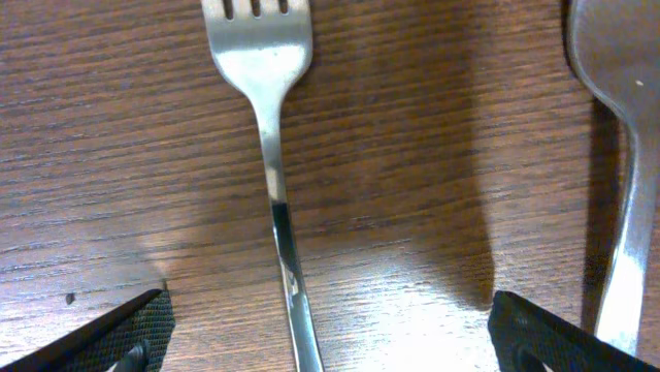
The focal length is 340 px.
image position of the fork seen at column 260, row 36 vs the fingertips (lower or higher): Higher.
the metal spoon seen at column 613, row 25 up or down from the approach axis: Up.
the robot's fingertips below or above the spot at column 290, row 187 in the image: Below.
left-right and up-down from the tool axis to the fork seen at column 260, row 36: 2 cm to the left, then 7 cm up.
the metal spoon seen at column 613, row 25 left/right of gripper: Right.
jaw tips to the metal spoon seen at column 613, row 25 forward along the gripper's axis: 2 cm.
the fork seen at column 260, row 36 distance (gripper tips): 7 cm.
